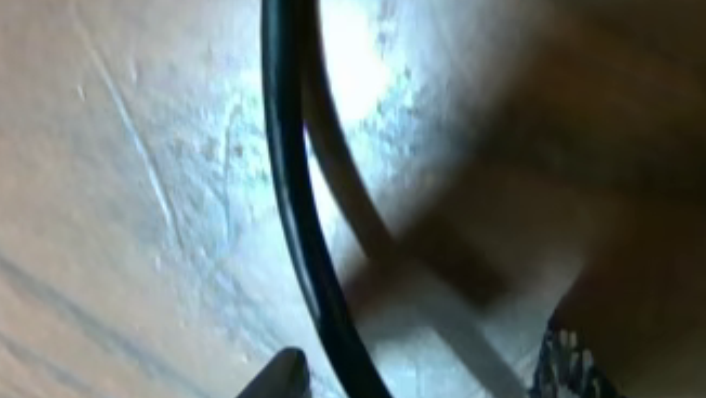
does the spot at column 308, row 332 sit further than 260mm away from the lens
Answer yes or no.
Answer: No.
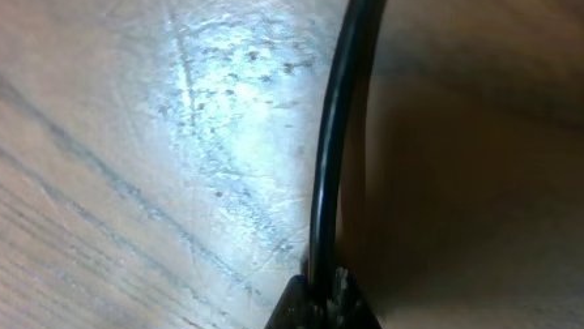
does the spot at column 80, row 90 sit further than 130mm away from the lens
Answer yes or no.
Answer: No.
